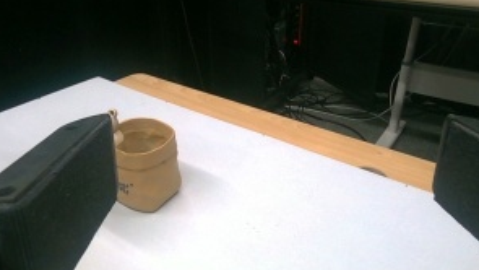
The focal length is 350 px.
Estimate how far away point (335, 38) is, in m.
2.022
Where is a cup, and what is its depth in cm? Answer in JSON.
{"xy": [146, 161], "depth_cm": 34.8}
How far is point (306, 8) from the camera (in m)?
2.151
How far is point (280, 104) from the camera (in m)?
2.090
